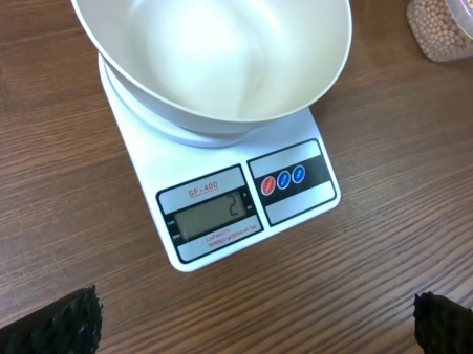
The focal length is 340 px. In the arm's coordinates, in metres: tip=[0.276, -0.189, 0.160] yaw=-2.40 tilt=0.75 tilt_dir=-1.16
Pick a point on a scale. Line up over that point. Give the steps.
Scale: at (236, 186)
Where the gripper would land: (196, 286)
Offset right in the picture ~ 0.023 m
Offset up in the picture ~ 0.075 m
Picture right, in the arm's axes = (cos(yaw), sin(yaw)) = (cos(-2.40), sin(-2.40)) = (-0.737, -0.675)
Picture up, in the arm's axes = (-sin(yaw), cos(yaw)) = (0.675, -0.737)
Move = offset right * picture right + offset up * picture up = 0.023 * (-0.737, -0.675) + 0.075 * (0.675, -0.737) = (0.034, -0.071) m
Goal = tip + move = (0.276, -0.189) + (0.034, -0.071) = (0.310, -0.260) m
Distance to move = sqrt(0.034**2 + (-0.071)**2) = 0.079 m
Lined up before the move (within 0.02 m)? 0.079 >= 0.02, so no
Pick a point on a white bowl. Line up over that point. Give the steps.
White bowl: at (227, 63)
Where the gripper would land: (196, 286)
Offset right in the picture ~ 0.008 m
Offset up in the picture ~ 0.167 m
Picture right, in the arm's axes = (cos(yaw), sin(yaw)) = (cos(-2.40), sin(-2.40)) = (-0.737, -0.675)
Picture up, in the arm's axes = (-sin(yaw), cos(yaw)) = (0.675, -0.737)
Move = offset right * picture right + offset up * picture up = 0.008 * (-0.737, -0.675) + 0.167 * (0.675, -0.737) = (0.107, -0.128) m
Goal = tip + move = (0.276, -0.189) + (0.107, -0.128) = (0.383, -0.317) m
Distance to move = sqrt(0.107**2 + (-0.128)**2) = 0.167 m
Lined up before the move (within 0.02 m)? 0.167 >= 0.02, so no
